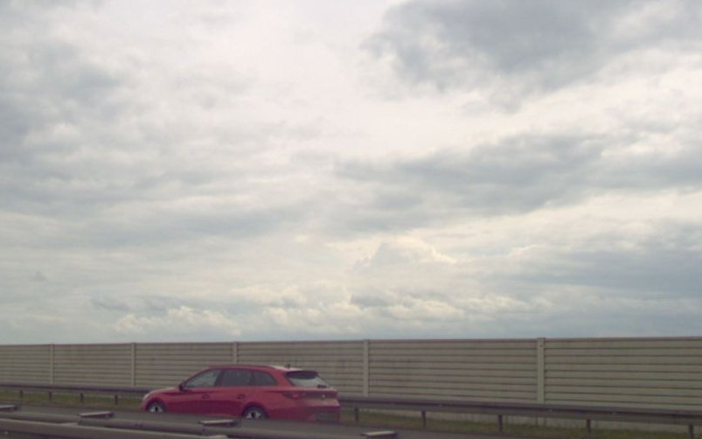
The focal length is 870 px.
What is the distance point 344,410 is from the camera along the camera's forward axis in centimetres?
1508

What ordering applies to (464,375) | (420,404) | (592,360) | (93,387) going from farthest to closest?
1. (93,387)
2. (464,375)
3. (592,360)
4. (420,404)

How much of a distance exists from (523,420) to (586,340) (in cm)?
236

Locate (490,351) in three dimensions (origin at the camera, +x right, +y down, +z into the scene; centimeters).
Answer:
(341, 321, 2198)

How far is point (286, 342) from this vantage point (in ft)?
86.7

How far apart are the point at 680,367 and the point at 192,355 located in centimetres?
1490

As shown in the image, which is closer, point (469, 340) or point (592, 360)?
point (592, 360)

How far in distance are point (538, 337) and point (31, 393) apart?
1896 cm

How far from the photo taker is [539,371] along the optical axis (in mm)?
21183

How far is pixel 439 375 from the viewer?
22.7m

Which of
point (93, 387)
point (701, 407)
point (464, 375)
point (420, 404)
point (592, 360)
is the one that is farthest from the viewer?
point (93, 387)

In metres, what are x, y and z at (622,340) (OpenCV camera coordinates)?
(5.97, 2.68, 20.22)

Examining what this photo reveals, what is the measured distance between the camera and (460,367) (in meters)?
22.4

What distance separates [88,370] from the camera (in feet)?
102

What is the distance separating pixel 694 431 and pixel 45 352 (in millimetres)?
23677

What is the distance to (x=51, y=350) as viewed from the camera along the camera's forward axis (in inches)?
1288

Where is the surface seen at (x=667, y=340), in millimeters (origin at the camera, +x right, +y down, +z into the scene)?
(6738, 2607, 19735)

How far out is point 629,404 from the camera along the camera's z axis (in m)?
19.9

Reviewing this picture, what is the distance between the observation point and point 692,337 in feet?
63.7

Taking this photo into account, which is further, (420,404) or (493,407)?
(493,407)

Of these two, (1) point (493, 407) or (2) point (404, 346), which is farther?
(2) point (404, 346)

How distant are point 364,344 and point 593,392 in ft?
20.7

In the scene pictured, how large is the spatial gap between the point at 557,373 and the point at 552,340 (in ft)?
2.56
